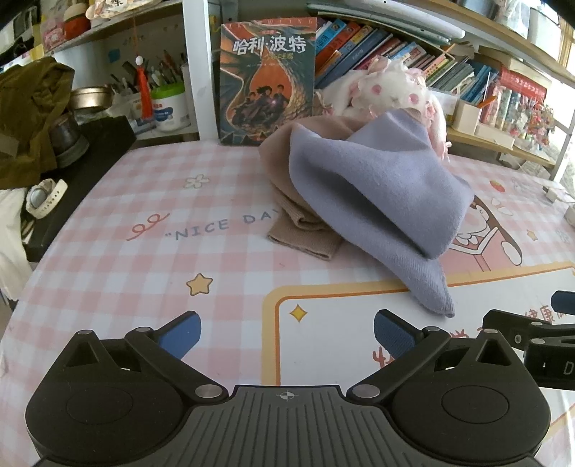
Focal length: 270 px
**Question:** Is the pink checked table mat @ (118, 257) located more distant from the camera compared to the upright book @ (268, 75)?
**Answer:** No.

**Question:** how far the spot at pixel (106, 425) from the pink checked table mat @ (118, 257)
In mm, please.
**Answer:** 273 millimetres.

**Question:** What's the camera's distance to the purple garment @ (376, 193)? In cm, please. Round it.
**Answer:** 22 centimetres.

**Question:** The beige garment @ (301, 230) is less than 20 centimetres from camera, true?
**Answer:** No.

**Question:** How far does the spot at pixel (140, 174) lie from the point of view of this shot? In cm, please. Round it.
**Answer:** 39 centimetres.

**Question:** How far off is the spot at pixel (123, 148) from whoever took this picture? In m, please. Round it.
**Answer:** 0.46 metres.

